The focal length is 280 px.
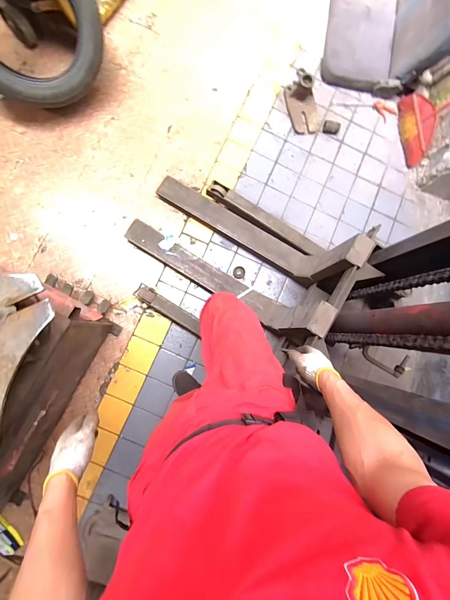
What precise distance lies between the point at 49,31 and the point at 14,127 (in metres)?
0.546

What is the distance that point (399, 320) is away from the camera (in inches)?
31.45

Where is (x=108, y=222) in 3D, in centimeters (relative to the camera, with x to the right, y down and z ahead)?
(-62.1, -41.2, 148.3)

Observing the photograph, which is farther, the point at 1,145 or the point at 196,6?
the point at 196,6

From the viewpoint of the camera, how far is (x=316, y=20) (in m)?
1.747

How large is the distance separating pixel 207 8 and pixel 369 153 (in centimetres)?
131.4

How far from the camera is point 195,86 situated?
161.9 cm

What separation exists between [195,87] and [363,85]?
0.987m

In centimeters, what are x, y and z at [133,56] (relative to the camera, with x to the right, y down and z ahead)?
(-52.3, -138.6, 158.6)

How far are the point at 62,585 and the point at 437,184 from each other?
2.269 meters

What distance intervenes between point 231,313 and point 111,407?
973 mm

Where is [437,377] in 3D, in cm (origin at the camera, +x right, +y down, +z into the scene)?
(109.2, 39.9, 142.9)

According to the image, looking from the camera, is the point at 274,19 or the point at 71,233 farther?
the point at 274,19

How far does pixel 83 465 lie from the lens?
53.2cm

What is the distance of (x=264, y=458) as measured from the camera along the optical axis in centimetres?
34.8

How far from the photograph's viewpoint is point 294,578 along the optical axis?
0.573 feet

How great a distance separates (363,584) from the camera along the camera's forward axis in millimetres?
166

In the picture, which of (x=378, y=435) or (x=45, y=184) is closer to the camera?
(x=378, y=435)

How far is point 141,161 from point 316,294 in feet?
3.870

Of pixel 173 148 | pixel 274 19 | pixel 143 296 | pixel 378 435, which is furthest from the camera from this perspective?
pixel 274 19

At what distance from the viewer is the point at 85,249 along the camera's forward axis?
1.461 m

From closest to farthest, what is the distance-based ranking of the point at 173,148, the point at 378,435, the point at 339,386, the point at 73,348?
1. the point at 378,435
2. the point at 339,386
3. the point at 73,348
4. the point at 173,148

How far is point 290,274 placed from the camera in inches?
60.18
